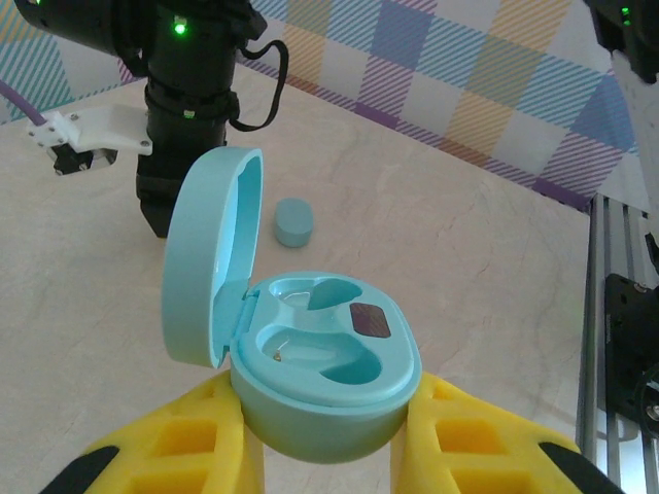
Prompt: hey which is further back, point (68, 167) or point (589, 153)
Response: Point (589, 153).

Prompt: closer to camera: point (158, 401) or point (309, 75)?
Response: Point (158, 401).

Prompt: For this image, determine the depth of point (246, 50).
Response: 280 mm.

